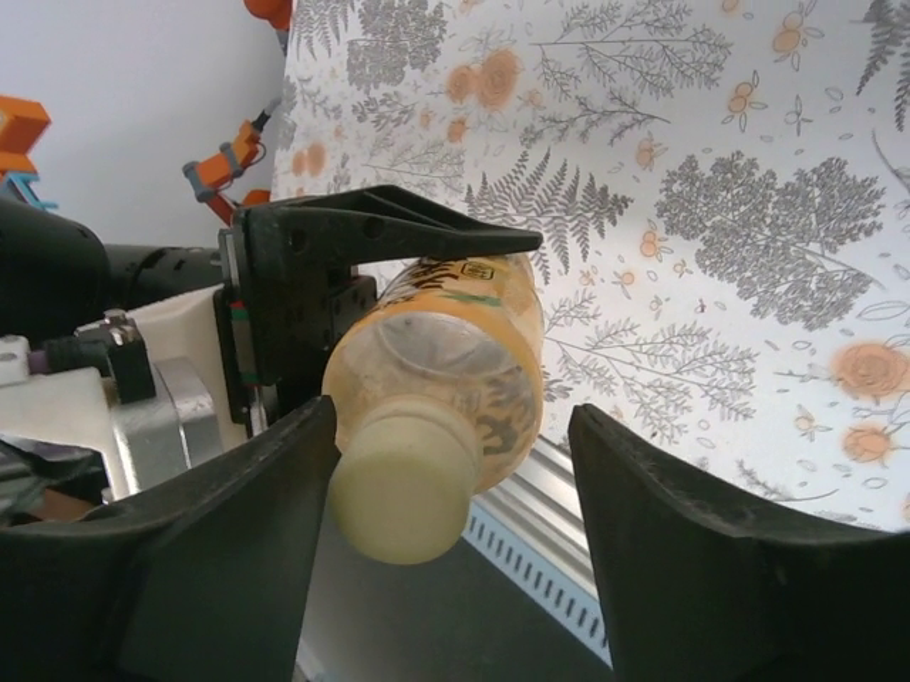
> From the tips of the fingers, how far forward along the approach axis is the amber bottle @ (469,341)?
Along the tool axis, the amber bottle @ (469,341) sits beyond the tool tip by 1.0 cm.
